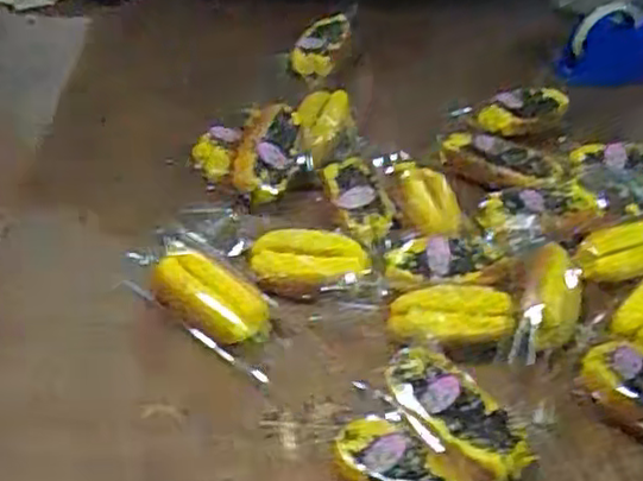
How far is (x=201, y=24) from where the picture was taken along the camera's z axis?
1.228m

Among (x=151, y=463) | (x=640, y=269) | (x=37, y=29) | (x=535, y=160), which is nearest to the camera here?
(x=151, y=463)

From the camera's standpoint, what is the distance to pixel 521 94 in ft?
3.562

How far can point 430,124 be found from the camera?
1403 mm

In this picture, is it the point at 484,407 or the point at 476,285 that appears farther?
the point at 476,285

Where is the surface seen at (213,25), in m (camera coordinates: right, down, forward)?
(-0.167, -0.327, 1.234)

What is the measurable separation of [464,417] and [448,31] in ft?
2.689

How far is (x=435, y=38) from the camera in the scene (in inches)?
53.40

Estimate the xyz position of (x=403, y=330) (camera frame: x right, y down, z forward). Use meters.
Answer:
(0.078, 0.088, 0.788)

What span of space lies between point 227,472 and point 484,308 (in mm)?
304

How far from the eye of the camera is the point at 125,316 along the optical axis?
0.743m

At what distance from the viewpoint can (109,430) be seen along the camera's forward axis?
0.666 metres

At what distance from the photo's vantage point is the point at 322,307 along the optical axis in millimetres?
805

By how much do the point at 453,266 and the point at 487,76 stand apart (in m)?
0.628

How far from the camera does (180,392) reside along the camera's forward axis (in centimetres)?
69.9

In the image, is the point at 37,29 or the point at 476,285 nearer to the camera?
the point at 476,285

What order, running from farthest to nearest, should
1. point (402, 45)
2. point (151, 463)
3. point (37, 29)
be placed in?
point (402, 45) > point (37, 29) > point (151, 463)

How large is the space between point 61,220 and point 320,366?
0.341m

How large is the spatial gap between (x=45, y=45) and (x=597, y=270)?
799 millimetres

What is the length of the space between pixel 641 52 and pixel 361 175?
49.9 cm

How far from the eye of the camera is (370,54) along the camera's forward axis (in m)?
1.315

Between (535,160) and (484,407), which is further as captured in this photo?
(535,160)

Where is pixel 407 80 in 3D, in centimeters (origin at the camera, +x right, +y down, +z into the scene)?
(13.4, -25.8, 135.4)
